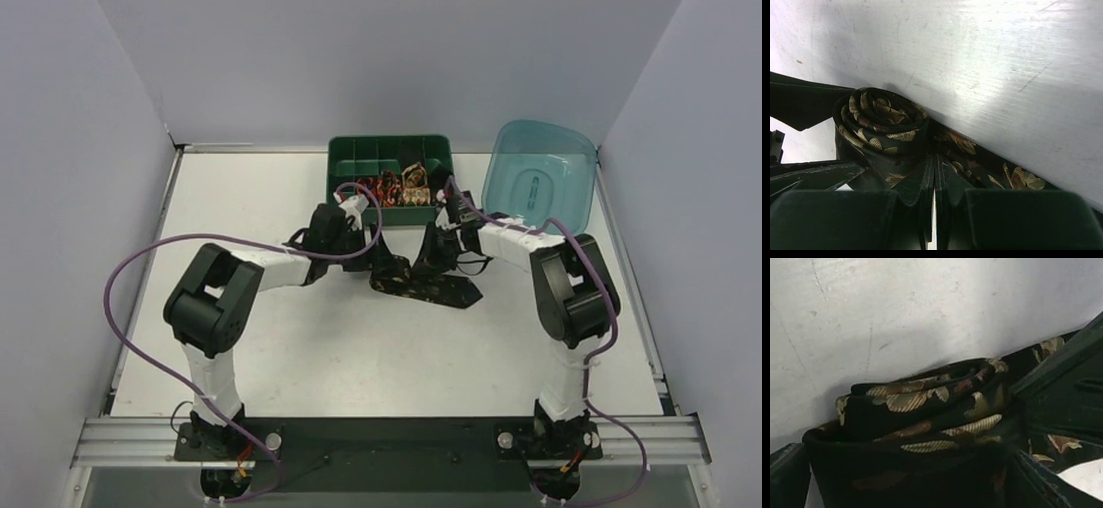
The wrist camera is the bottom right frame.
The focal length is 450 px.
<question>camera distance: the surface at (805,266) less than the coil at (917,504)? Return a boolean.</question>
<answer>false</answer>
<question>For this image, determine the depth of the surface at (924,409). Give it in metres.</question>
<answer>approximately 0.142 m</answer>
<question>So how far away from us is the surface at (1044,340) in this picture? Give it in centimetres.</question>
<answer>approximately 24.7 cm</answer>
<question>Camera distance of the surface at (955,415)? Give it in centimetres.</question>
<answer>approximately 14.3 cm</answer>
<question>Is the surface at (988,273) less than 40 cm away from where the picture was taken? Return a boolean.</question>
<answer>true</answer>
